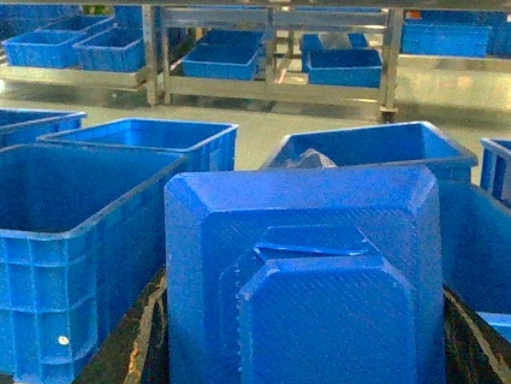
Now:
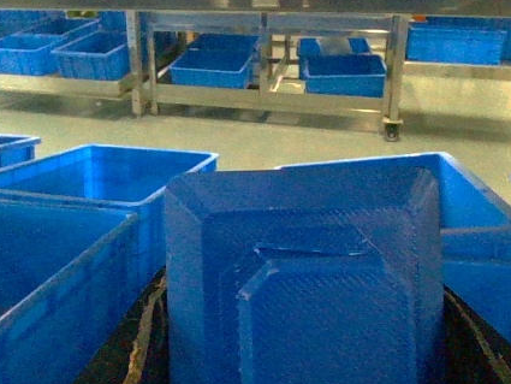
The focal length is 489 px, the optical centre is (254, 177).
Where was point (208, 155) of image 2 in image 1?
[229, 126]
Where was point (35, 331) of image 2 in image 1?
[136, 212]
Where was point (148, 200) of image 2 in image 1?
[192, 148]
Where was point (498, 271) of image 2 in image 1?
[452, 186]
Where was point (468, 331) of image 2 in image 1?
on the gripper
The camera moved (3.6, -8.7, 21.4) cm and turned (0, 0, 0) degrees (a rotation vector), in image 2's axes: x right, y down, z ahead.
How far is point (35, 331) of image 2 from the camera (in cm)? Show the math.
In image 1: (136, 212)
Lens distortion: small
With the camera's turn undone = (136, 212) rotated by (0, 0, 0) degrees = (136, 212)
Shift in y = 212 - 331 = -119 px
Pixels from centre = 212 - 177 = 35 px
Depth = (focal length * move down - pixels from centre * move ahead) / shift = (489 * (-8.7) - 35 * 21.4) / (-119) = (-4254.3 - 749) / (-119) = -5003.3 / (-119) = 42.0 cm
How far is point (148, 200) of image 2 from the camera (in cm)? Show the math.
In image 1: (192, 148)
Lens distortion: small
With the camera's turn undone = (192, 148) rotated by (0, 0, 0) degrees = (192, 148)
Shift in y = 148 - 200 = -52 px
Pixels from centre = 148 - 177 = -29 px
Depth = (focal length * move down - pixels from centre * move ahead) / shift = (489 * (-8.7) - (-29) * 21.4) / (-52) = (-4254.3 - (-620.6)) / (-52) = -3633.7 / (-52) = 69.9 cm
